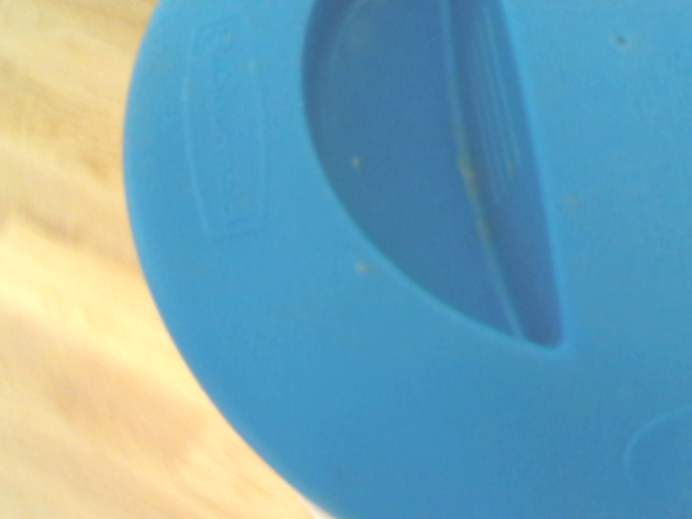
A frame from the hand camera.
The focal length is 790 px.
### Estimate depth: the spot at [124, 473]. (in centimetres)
49.6 cm.

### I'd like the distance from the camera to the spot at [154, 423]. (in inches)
19.8 in.

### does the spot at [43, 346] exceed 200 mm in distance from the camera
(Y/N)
Y.

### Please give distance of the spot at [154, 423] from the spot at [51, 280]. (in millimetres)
116 mm.

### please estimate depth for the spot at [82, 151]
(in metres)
0.552 m.

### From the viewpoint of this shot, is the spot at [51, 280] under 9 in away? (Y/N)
N.

